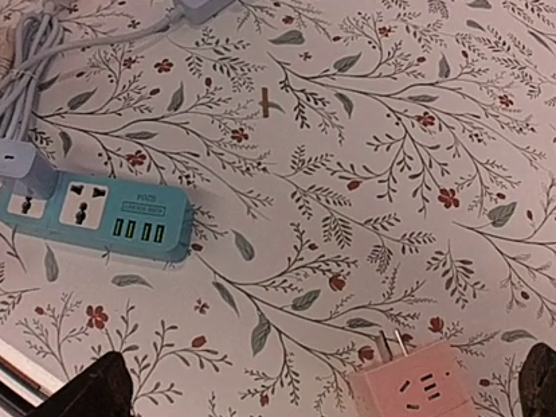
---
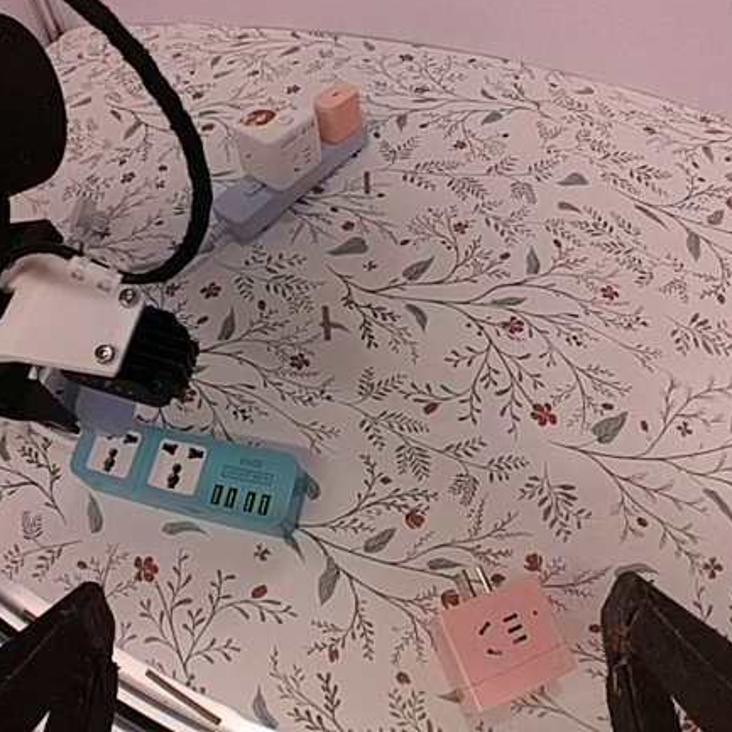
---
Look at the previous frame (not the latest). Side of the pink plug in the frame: right.
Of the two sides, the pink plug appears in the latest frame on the right.
